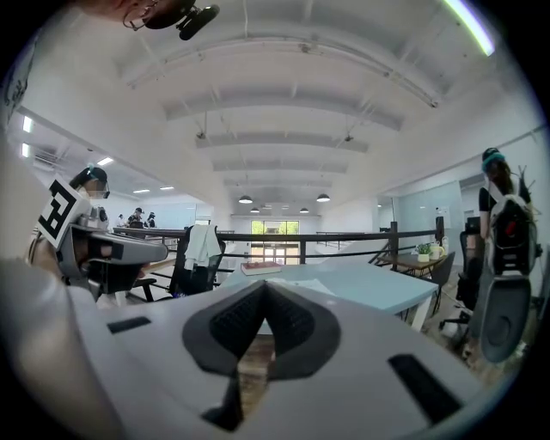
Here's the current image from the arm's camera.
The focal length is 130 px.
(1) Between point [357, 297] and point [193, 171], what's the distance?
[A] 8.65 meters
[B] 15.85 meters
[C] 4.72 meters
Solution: [C] 4.72 meters
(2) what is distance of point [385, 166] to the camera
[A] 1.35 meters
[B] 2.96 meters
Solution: [B] 2.96 meters
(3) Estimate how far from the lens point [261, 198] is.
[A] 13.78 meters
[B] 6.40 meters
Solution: [B] 6.40 meters
